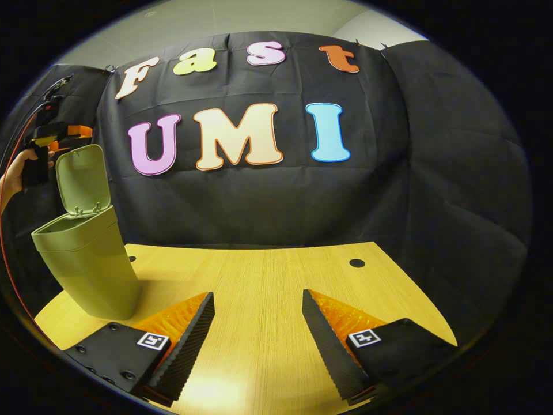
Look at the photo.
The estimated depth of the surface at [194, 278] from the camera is 47.1 cm.
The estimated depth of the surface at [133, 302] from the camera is 31.1 cm.
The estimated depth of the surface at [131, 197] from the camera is 70.3 cm.
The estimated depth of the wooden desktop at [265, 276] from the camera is 49.2 cm.
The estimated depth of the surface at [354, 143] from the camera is 68.4 cm.
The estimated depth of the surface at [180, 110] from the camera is 64.8 cm.
